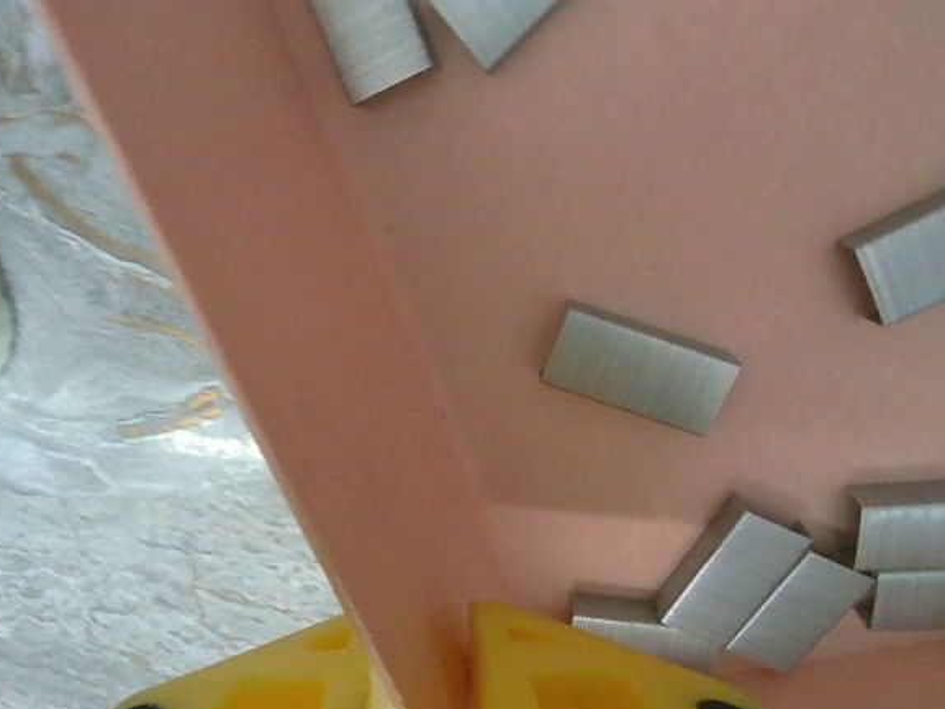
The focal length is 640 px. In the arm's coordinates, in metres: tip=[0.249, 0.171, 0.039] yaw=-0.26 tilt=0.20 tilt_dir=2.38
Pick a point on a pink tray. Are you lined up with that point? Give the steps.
Pink tray: at (662, 164)
Going straight down, the gripper lands at: (430, 635)
Error right in the image ≈ 0.031 m
Error up in the image ≈ 0.064 m
Image right, in the arm's axes = (cos(yaw), sin(yaw)) = (cos(-0.26), sin(-0.26)) = (0.966, -0.257)
Image up, in the arm's axes = (-sin(yaw), cos(yaw)) = (0.257, 0.966)
Move = error right · image right + error up · image up = 0.031 · (0.966, -0.257) + 0.064 · (0.257, 0.966) = (0.046, 0.054) m
New position = tip + move = (0.249, 0.171) + (0.046, 0.054) = (0.295, 0.225) m
Length of the move = √(0.046² + 0.054²) = 0.071 m
Lined up (within 0.02 m)? 0.071 ≥ 0.02, so no
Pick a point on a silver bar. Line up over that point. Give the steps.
Silver bar: at (634, 367)
Going straight down, the gripper lands at: (430, 635)
Error right in the image ≈ 0.029 m
Error up in the image ≈ 0.036 m
Image right, in the arm's axes = (cos(yaw), sin(yaw)) = (cos(-0.26), sin(-0.26)) = (0.966, -0.257)
Image up, in the arm's axes = (-sin(yaw), cos(yaw)) = (0.257, 0.966)
Move = error right · image right + error up · image up = 0.029 · (0.966, -0.257) + 0.036 · (0.257, 0.966) = (0.037, 0.027) m
New position = tip + move = (0.249, 0.171) + (0.037, 0.027) = (0.286, 0.198) m
Length of the move = √(0.037² + 0.027²) = 0.046 m
Lined up before the move (within 0.02 m)? 0.046 ≥ 0.02, so no
